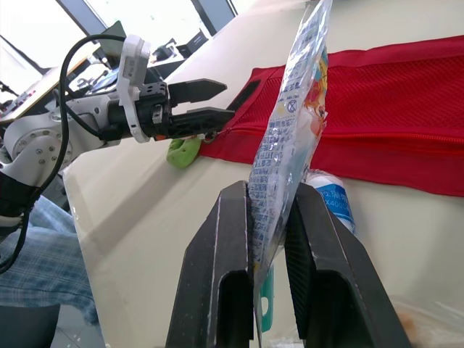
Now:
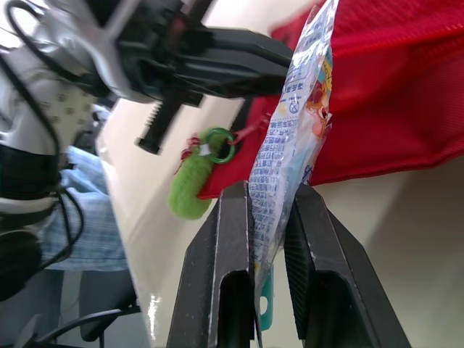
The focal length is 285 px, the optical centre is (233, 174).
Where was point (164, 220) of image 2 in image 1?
[134, 230]
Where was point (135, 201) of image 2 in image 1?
[105, 218]
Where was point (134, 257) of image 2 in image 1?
[97, 262]
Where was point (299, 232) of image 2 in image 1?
on the gripper
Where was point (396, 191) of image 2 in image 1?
hidden
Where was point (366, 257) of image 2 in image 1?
on the gripper
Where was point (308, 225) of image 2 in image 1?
on the gripper
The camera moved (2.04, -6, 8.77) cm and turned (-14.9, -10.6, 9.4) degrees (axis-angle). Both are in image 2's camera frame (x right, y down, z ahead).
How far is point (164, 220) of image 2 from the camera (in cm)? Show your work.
Same point in image 1: (134, 230)
Lens distortion: small
With the camera's turn undone = (134, 230) rotated by (14.9, 10.6, -9.4) degrees = (195, 165)
Disparity in y = 165 − 220 = -55 px
Pixels from centre = 165 − 174 = -9 px
Depth = (focal length × move down − pixels from centre × move ahead) ÷ disparity = (285 × (-6) − (-9) × 8.77) ÷ (-55) = (-1710 − (-78.93)) ÷ (-55) = -1631.07 ÷ (-55) = 29.7 cm
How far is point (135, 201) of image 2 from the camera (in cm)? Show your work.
Same point in image 1: (105, 218)
Lens distortion: small
With the camera's turn undone = (105, 218) rotated by (14.9, 10.6, -9.4) degrees = (168, 158)
Disparity in y = 158 − 201 = -43 px
Pixels from centre = 158 − 174 = -16 px
Depth = (focal length × move down − pixels from centre × move ahead) ÷ disparity = (285 × (-6) − (-16) × 8.77) ÷ (-43) = (-1710 − (-140.32)) ÷ (-43) = -1569.68 ÷ (-43) = 36.5 cm
